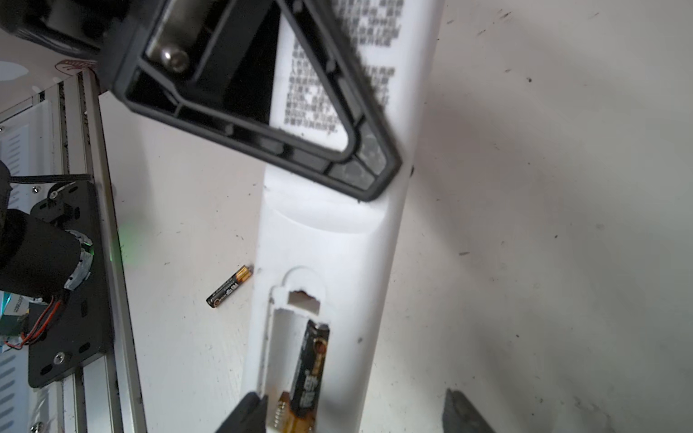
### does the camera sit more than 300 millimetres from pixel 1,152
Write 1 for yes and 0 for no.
1

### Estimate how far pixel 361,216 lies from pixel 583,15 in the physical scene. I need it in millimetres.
407 millimetres

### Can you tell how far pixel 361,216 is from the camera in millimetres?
92 millimetres

